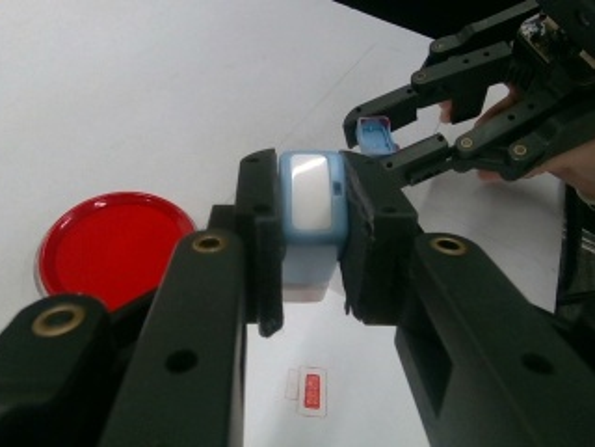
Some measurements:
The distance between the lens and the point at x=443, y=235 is three inches.
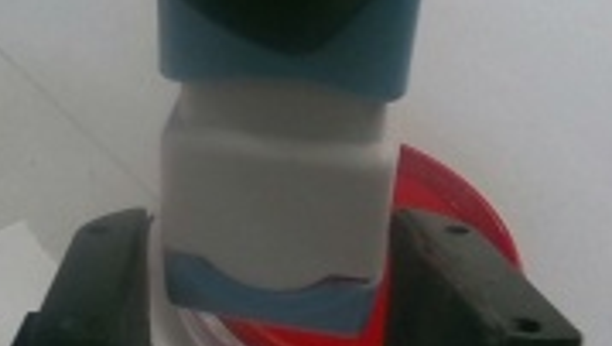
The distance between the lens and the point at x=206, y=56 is three inches.
